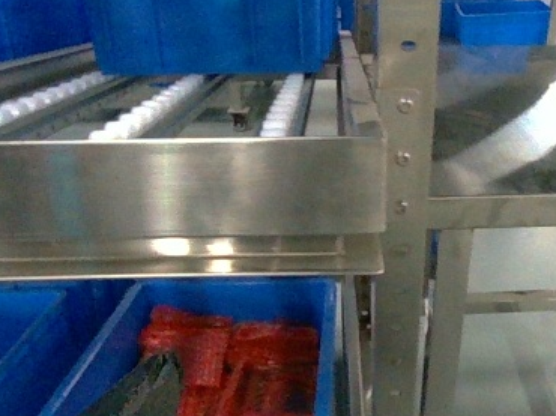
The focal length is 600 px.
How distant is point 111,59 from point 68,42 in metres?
0.262

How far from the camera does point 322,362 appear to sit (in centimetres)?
80.6

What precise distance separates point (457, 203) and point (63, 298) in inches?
28.62

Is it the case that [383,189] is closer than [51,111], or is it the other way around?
[383,189]

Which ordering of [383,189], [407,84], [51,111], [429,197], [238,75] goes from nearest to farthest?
[383,189] → [407,84] → [429,197] → [51,111] → [238,75]

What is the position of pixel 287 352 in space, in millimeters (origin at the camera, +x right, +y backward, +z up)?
(16, -960, -230)

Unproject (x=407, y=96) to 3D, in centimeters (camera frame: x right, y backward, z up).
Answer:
(10.7, -49.0, 9.1)

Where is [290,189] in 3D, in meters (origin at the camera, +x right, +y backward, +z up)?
(0.009, -0.396, 0.011)

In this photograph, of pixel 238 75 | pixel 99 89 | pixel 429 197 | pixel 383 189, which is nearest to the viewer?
pixel 383 189

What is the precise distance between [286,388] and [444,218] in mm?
455

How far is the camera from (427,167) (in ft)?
1.705

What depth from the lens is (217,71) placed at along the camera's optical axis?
0.865m

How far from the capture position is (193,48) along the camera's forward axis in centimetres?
85.8

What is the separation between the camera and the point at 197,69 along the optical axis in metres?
0.868

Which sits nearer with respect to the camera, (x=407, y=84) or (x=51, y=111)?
(x=407, y=84)

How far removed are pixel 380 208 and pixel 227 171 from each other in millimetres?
102

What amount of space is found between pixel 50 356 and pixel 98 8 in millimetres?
539

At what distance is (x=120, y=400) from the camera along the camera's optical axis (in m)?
0.086

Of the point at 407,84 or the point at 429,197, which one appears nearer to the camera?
the point at 407,84

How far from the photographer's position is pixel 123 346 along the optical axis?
38.09 inches

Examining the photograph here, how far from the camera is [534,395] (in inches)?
52.29

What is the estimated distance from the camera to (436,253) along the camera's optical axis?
2.028ft

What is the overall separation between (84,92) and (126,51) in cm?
8.8
